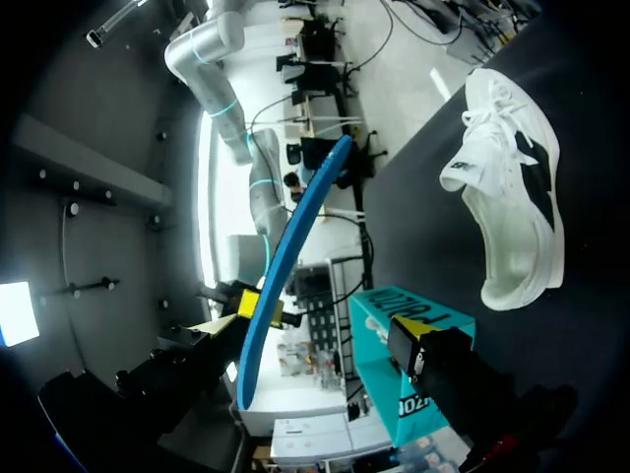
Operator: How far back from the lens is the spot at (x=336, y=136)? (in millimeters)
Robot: 3152mm.
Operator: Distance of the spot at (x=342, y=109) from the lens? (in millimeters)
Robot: Around 3160mm.
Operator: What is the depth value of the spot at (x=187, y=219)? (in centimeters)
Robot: The spot at (x=187, y=219) sits about 279.6cm away.
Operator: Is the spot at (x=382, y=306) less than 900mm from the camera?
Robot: Yep
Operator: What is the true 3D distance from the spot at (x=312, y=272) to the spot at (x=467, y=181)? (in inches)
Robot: It comes to 105.1in.
